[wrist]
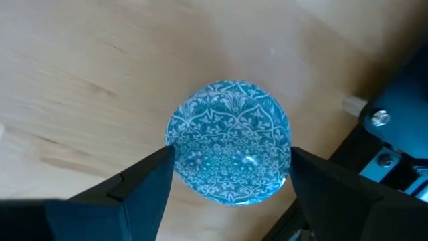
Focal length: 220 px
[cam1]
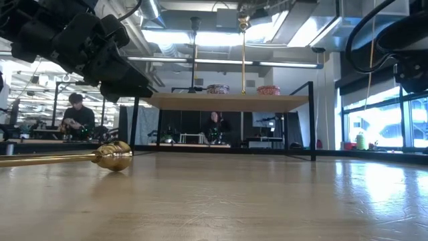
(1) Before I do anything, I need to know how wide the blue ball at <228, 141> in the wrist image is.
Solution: The physical width of the blue ball at <228, 141> in the wrist image comes out to 2.3 inches.
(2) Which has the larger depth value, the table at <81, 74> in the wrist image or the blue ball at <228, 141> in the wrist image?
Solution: Between the table at <81, 74> in the wrist image and the blue ball at <228, 141> in the wrist image, the object deeper in the scene is the table.
